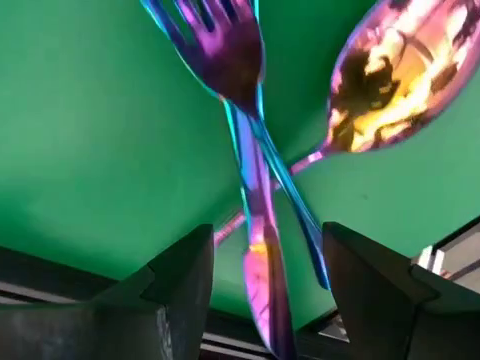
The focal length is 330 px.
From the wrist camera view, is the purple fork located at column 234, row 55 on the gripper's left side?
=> Yep
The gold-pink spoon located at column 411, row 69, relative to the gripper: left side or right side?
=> Right
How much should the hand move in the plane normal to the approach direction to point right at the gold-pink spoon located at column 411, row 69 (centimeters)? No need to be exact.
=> Right: 5 centimeters / up: 5 centimeters
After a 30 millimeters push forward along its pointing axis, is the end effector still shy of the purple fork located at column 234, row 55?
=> Nope
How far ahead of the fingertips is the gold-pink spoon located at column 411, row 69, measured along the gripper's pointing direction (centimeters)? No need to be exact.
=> 2 centimeters
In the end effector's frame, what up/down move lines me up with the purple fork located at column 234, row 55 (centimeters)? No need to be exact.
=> Up: 6 centimeters
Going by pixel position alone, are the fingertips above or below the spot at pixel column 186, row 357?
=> Above
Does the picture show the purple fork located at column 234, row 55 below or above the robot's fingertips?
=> Above
